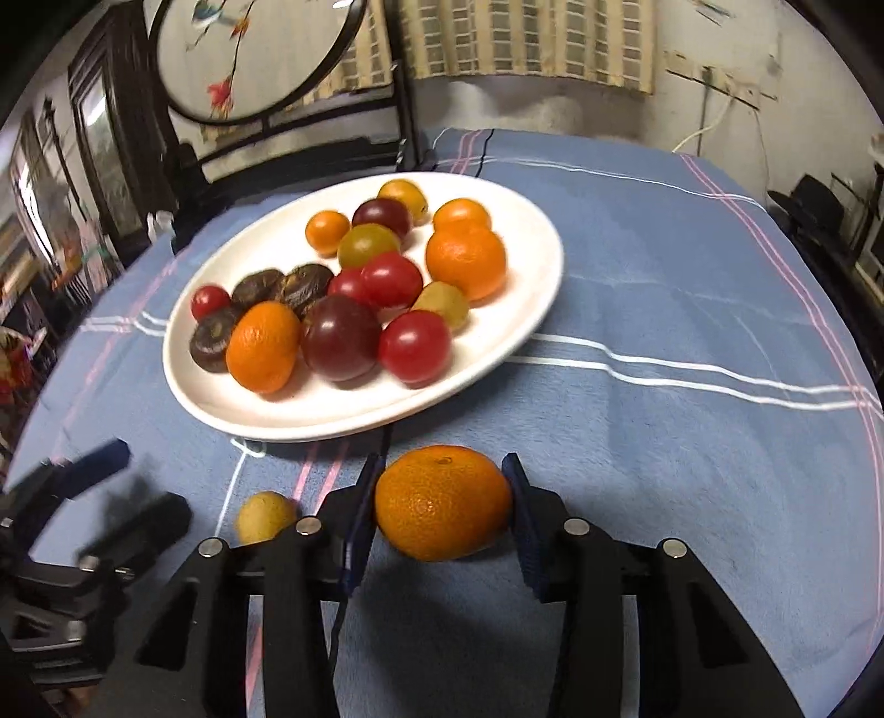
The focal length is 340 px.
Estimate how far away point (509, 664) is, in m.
0.084
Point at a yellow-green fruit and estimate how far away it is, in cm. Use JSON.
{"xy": [268, 512], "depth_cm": 11.1}
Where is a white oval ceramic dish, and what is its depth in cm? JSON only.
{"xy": [311, 410], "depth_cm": 15.1}
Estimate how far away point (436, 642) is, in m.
0.092
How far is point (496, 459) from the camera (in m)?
0.134
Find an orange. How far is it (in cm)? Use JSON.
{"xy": [443, 502], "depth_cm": 8.8}
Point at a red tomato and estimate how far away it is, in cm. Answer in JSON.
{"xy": [415, 342], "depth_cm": 13.4}
